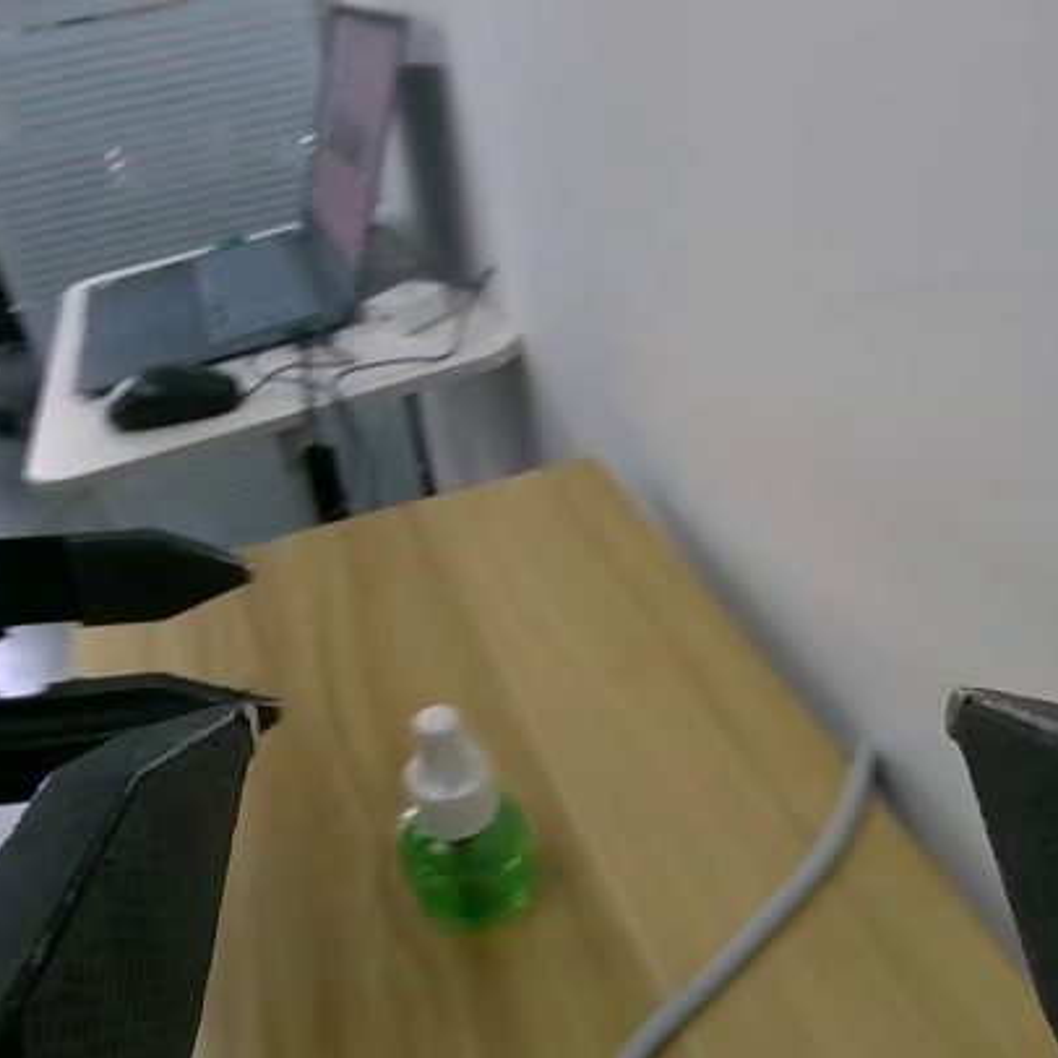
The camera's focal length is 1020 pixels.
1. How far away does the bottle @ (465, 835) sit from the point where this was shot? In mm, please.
Roughly 320mm from the viewpoint.
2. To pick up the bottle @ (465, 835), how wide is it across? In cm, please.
About 3.6cm.
